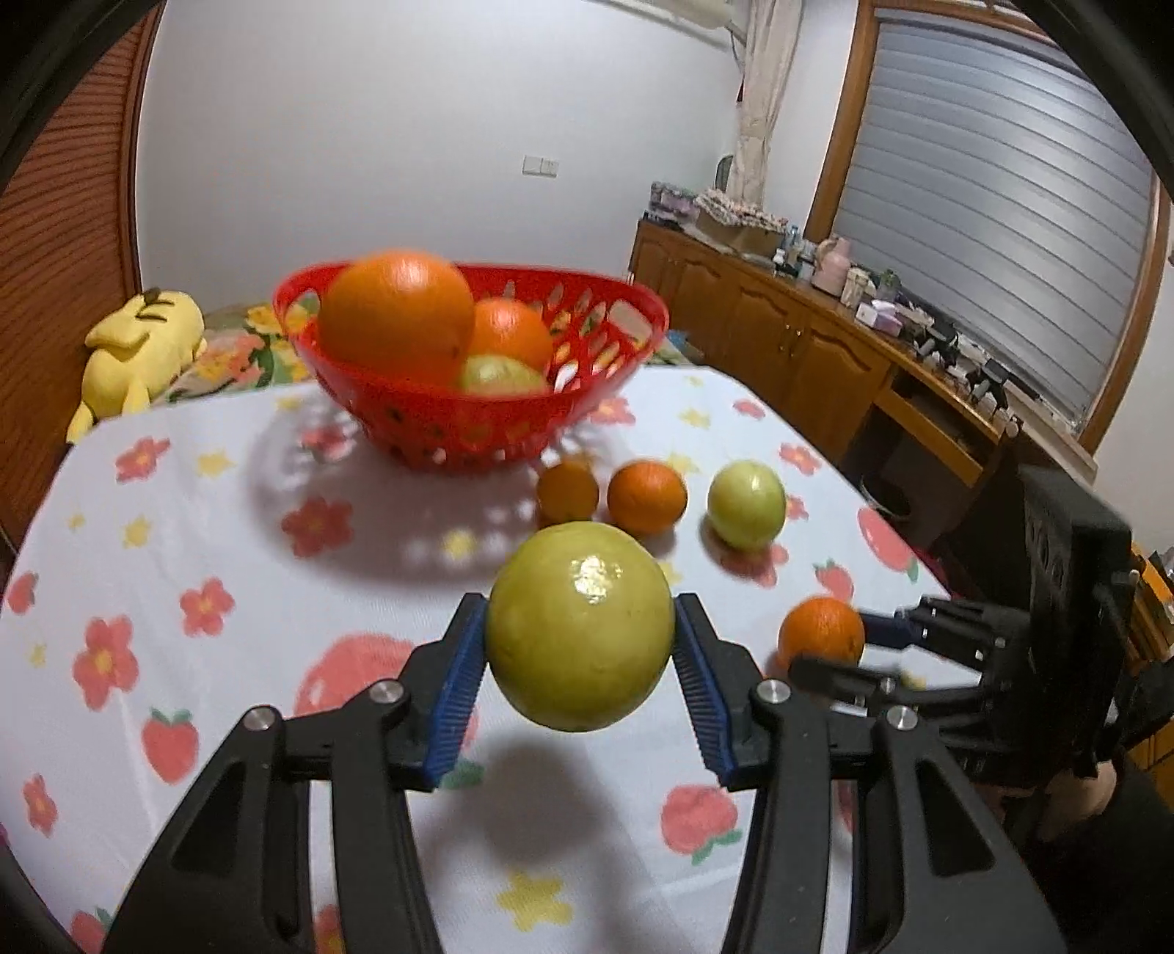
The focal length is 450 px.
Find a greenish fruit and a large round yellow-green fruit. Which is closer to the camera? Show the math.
Greenish fruit: at (503, 374), depth ≈ 23.7 cm
Large round yellow-green fruit: at (580, 624), depth ≈ 9.1 cm
Depths: 9.1 < 23.7
Answer: large round yellow-green fruit
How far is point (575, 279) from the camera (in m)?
0.341
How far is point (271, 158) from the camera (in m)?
1.146
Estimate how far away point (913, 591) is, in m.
0.270
